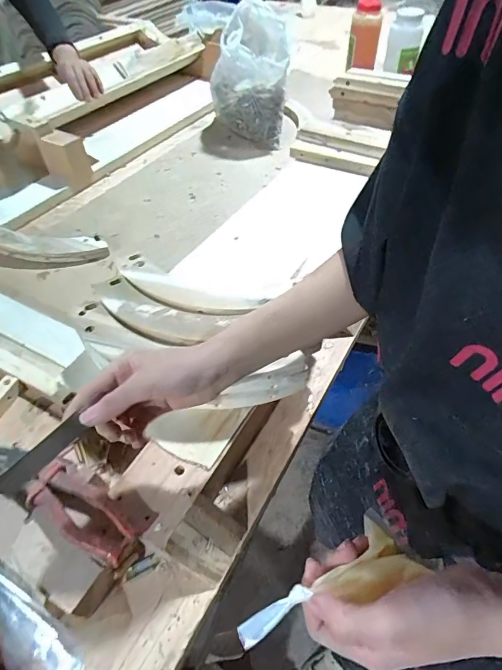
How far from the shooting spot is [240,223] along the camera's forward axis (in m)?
0.70

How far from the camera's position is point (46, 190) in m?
0.84

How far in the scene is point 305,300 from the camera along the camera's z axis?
0.35 metres

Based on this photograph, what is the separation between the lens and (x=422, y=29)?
98.1 cm

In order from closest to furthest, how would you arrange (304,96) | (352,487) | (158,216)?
1. (352,487)
2. (158,216)
3. (304,96)

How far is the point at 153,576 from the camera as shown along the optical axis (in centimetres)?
38.1

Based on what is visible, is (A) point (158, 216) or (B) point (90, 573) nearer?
(B) point (90, 573)

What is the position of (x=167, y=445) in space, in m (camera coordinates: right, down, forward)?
(-0.089, 0.120, 0.424)

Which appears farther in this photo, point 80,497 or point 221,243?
point 221,243

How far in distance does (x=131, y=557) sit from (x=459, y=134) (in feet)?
1.42

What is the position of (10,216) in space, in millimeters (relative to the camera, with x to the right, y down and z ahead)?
(-473, -231, 805)

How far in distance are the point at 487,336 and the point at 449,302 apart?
2.7 cm

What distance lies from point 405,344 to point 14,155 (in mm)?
934

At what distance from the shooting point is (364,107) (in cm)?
87.5

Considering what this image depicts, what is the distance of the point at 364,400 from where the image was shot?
114.9cm

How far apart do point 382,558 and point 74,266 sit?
2.186ft

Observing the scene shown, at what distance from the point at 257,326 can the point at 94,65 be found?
49.44 inches

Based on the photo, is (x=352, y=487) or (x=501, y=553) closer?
(x=501, y=553)

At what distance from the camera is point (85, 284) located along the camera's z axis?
68.7 cm

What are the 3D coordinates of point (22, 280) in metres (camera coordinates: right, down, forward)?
(-0.390, -0.091, 0.694)

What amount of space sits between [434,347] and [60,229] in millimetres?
758

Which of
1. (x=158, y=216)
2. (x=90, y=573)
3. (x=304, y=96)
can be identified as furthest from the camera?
(x=304, y=96)

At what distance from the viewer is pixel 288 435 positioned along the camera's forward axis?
475 millimetres
